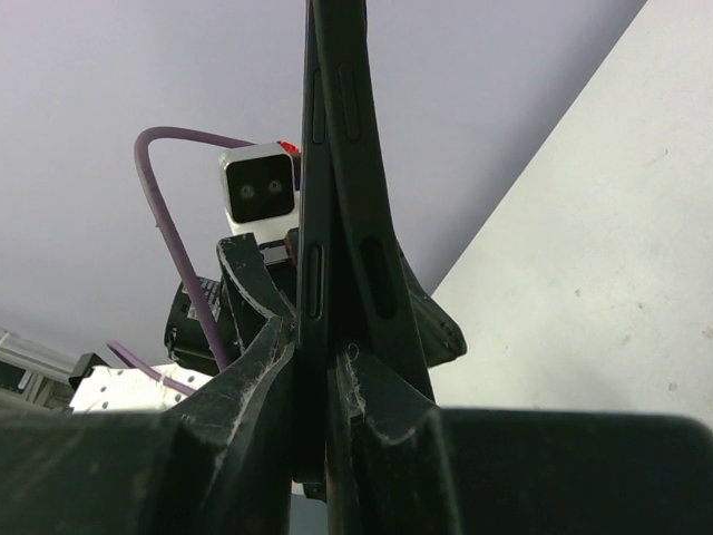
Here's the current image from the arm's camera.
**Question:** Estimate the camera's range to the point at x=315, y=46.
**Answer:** Approximately 11.4 cm.

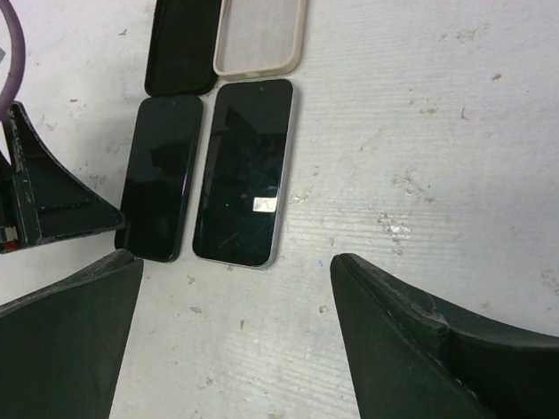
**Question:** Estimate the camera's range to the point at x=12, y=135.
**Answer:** Approximately 23.9 cm.

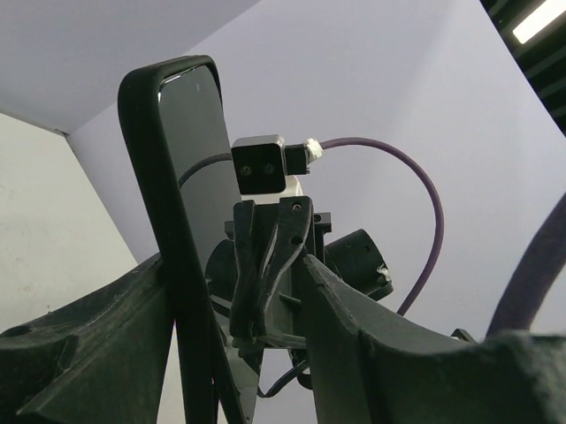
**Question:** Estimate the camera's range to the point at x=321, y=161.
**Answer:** Approximately 84.3 cm.

